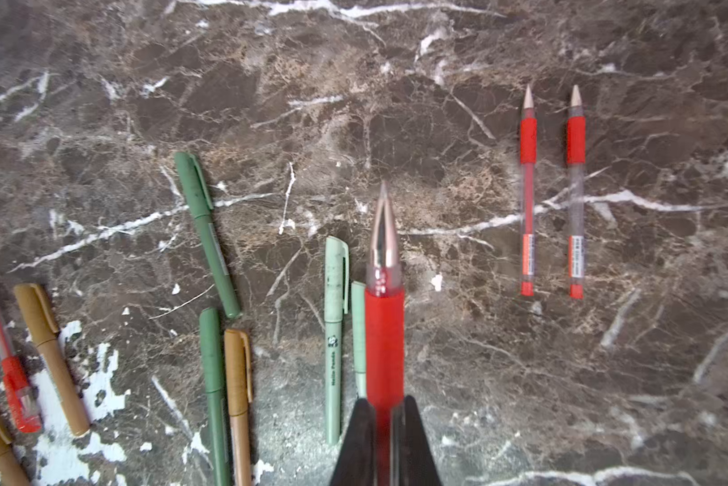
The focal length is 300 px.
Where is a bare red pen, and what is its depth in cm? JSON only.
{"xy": [385, 290], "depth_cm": 7.8}
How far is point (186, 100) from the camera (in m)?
0.271
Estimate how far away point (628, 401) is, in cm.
19.2
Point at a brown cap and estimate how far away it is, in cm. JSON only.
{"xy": [32, 300], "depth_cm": 26.8}
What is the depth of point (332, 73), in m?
0.249
